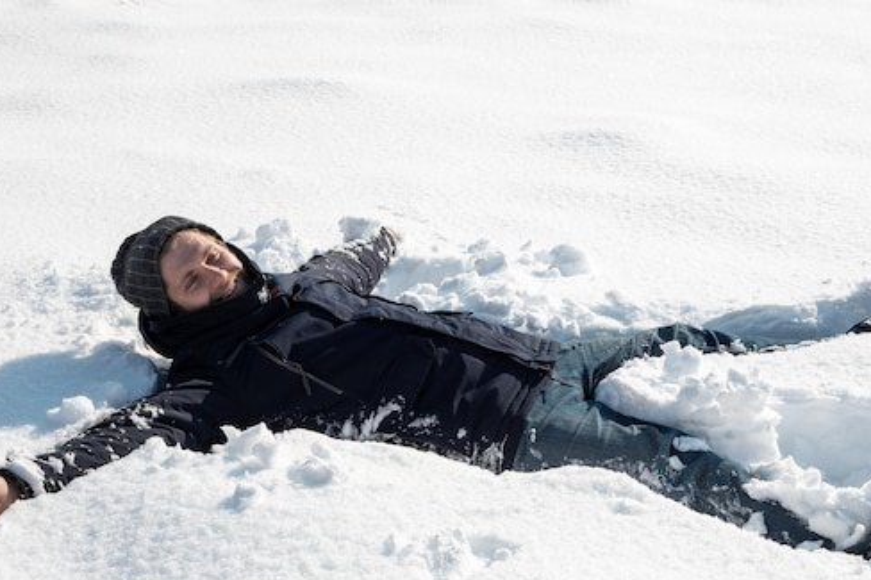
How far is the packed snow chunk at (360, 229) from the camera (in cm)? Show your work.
Opposite edges: (338, 231), (381, 222)
Physical size: about 11.1 cm
Size in pixels = sqrt((381 - 338)^2 + (231 - 222)^2) = 44 px
Focal length: about 1180 px
Depth = focal length * physical size / size in pixels = 1180 * 11.1 / 44 = 297.7 cm
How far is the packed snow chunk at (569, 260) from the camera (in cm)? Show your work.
Opposite edges: (548, 260), (588, 261)
Physical size: about 10.2 cm
Size in pixels = sqrt((588 - 548)^2 + (261 - 260)^2) = 40 px
Depth = focal length * physical size / size in pixels = 1180 * 10.2 / 40 = 300.9 cm
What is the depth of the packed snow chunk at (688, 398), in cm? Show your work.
Opposite edges: (603, 378), (781, 456)
Physical size: about 38.3 cm
Size in pixels = sqrt((781 - 603)^2 + (456 - 378)^2) = 194 px
Depth = focal length * physical size / size in pixels = 1180 * 38.3 / 194 = 233.0 cm
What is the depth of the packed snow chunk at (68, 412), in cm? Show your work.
Opposite edges: (47, 418), (94, 403)
Physical size: about 9.6 cm
Size in pixels = sqrt((94 - 47)^2 + (418 - 403)^2) = 49 px
Depth = focal length * physical size / size in pixels = 1180 * 9.6 / 49 = 231.2 cm
